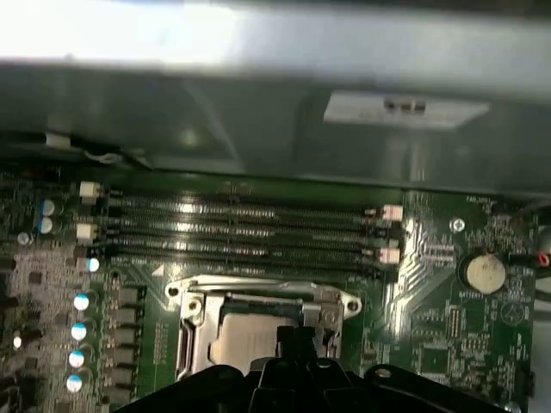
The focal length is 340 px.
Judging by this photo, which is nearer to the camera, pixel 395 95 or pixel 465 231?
pixel 395 95

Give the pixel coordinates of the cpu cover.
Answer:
[200, 331]

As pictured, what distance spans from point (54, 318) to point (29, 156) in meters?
0.09

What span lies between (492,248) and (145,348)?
0.622 feet

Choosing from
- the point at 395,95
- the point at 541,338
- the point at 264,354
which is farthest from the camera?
the point at 541,338

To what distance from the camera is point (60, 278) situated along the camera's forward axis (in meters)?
0.18

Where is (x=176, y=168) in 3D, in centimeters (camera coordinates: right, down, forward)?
(-5.0, -2.2, 17.6)

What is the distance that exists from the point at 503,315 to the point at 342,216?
10.0cm

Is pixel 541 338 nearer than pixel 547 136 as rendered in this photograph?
No

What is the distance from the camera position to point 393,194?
179 millimetres

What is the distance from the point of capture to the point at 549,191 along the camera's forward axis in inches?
6.18

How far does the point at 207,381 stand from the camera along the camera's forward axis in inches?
4.07

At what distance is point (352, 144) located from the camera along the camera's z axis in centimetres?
10.1

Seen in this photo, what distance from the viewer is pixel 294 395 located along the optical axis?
9.3 cm

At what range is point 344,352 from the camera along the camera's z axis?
0.18 m

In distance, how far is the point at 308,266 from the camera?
0.584 ft

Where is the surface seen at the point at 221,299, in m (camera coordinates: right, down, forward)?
(-0.026, 0.045, 0.173)

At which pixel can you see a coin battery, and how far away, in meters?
[484,272], 0.173 meters

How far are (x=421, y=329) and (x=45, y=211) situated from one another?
0.669 ft
